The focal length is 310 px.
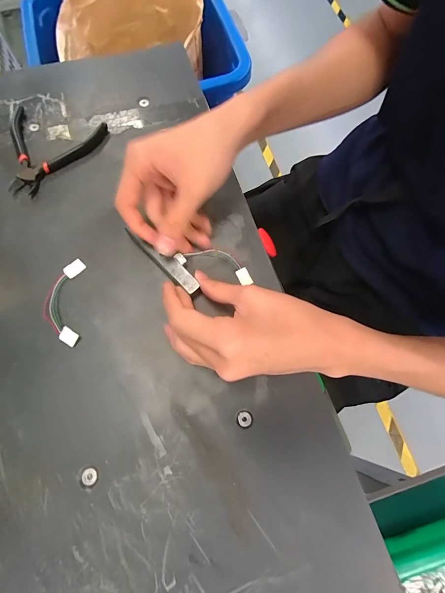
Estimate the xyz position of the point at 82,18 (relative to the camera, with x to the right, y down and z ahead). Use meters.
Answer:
(-0.323, -0.642, 0.719)

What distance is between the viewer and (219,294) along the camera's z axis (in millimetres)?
266

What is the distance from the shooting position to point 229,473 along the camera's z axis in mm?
247

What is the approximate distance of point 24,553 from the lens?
226mm

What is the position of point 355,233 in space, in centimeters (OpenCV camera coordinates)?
(18.6, -8.9, 43.8)

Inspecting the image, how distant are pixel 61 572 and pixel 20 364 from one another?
158mm

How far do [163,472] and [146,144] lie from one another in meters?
0.268

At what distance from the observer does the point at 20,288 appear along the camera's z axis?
29.0 centimetres

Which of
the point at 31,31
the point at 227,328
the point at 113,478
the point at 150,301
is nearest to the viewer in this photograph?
the point at 227,328

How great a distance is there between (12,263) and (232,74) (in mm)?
588

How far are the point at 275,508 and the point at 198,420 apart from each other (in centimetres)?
8.9

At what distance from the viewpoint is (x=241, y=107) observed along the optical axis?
0.270 metres

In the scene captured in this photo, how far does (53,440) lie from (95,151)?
0.301m

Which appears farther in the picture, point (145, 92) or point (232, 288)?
point (145, 92)

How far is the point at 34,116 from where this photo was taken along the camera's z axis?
37.3 centimetres

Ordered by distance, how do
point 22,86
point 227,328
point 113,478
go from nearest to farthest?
point 227,328, point 113,478, point 22,86

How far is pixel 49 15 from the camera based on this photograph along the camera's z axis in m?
0.798

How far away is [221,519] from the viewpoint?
237 mm

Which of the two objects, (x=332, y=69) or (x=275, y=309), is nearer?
(x=275, y=309)

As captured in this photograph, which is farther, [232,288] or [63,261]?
[63,261]

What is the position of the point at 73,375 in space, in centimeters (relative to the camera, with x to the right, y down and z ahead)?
(-12.8, 6.8, 26.8)

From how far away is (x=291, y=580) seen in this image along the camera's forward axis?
225 millimetres

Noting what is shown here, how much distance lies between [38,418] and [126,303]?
0.387 ft
